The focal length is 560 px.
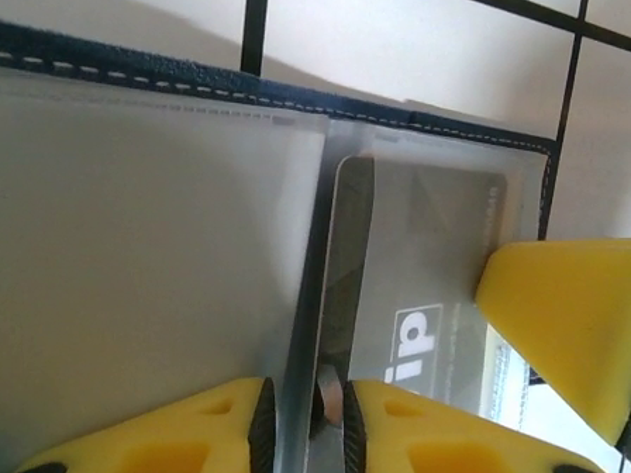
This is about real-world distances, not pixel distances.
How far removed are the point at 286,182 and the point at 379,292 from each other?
1.23 inches

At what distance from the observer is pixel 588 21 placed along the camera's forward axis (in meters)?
0.147

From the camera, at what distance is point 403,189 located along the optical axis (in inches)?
4.01

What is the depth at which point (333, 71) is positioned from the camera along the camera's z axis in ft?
0.324

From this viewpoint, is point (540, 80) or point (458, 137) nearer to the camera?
point (458, 137)

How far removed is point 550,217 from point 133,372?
12.6cm

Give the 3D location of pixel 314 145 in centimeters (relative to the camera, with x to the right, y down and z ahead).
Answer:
(0.0, -1.4, 8.5)

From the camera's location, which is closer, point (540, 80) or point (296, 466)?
point (296, 466)

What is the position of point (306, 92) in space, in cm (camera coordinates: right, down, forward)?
(-0.1, -2.4, 9.0)

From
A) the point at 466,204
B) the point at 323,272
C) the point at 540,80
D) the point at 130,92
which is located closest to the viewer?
the point at 130,92

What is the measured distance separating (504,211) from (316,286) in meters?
0.060

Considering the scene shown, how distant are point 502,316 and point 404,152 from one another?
0.045 m

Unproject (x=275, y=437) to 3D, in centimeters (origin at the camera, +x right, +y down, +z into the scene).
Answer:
(-0.7, 3.3, 9.4)

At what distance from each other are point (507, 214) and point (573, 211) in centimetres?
4.6

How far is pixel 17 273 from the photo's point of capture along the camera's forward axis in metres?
0.061

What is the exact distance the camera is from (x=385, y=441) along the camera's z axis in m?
0.071

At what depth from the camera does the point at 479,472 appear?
7.2 cm

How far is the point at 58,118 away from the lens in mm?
61

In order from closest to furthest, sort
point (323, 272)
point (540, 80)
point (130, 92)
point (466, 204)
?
1. point (130, 92)
2. point (323, 272)
3. point (466, 204)
4. point (540, 80)

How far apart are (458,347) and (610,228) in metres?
0.091

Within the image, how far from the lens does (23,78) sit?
60 mm

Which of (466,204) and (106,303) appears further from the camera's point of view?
(466,204)

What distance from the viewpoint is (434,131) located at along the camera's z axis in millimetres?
113
